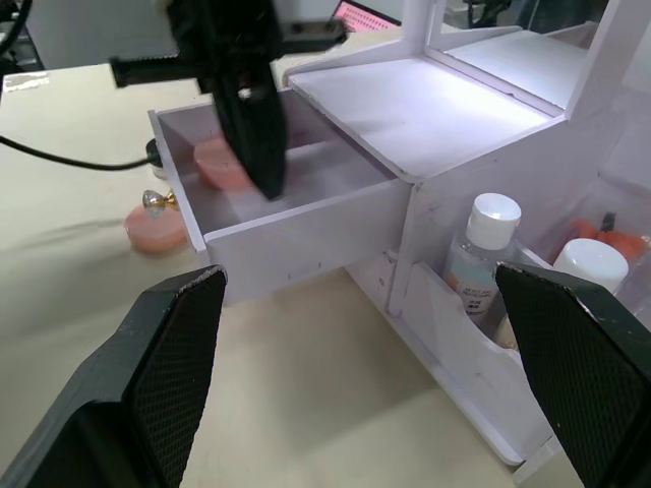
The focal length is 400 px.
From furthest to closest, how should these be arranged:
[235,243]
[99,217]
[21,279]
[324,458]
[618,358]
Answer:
[99,217] > [21,279] > [324,458] > [235,243] > [618,358]

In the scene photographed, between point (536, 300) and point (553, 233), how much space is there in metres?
0.248

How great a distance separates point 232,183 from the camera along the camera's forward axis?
250mm

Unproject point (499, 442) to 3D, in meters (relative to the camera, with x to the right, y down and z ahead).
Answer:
(0.093, 0.106, 0.211)

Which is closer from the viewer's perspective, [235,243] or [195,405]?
[195,405]

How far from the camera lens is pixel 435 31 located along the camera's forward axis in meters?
0.339

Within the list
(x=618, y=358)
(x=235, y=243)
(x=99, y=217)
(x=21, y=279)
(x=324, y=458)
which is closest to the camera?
(x=618, y=358)

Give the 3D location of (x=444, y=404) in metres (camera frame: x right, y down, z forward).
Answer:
(0.070, 0.094, 0.233)

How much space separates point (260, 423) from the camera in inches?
8.80

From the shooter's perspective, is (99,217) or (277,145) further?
(99,217)

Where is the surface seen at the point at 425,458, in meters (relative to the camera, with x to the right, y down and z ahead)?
(0.053, 0.114, 0.211)

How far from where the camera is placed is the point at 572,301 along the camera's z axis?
72mm

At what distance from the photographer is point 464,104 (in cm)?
27.1

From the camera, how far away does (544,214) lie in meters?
0.282

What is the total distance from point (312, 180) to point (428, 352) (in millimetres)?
134

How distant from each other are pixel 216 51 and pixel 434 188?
0.123 metres

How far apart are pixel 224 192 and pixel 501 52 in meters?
0.269

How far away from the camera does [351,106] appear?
26.2cm

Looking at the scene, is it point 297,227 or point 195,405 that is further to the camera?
point 297,227

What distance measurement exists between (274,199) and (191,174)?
2.67 inches

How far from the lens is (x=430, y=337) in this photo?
24.5 cm

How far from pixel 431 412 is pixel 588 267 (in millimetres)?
119

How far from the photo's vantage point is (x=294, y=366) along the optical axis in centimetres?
25.0
